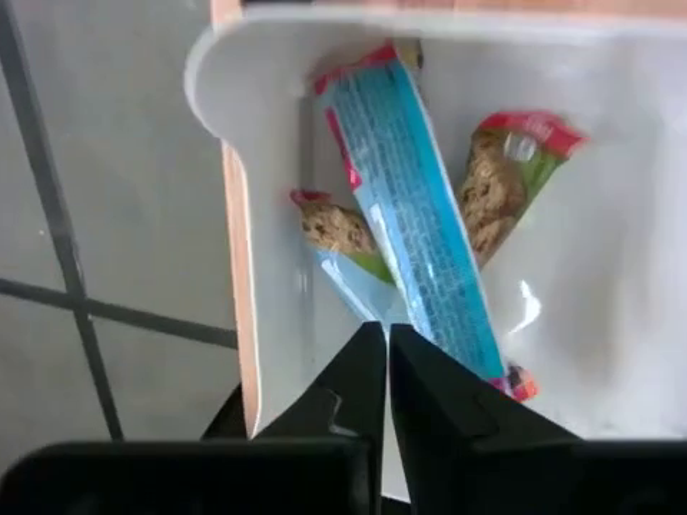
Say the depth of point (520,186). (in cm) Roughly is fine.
16cm.
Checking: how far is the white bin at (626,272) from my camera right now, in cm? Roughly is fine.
18cm.
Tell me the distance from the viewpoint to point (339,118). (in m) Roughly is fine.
0.16m.
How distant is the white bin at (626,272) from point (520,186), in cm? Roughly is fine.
6cm.
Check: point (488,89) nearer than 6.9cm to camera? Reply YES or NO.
NO.
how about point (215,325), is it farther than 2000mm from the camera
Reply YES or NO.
NO.
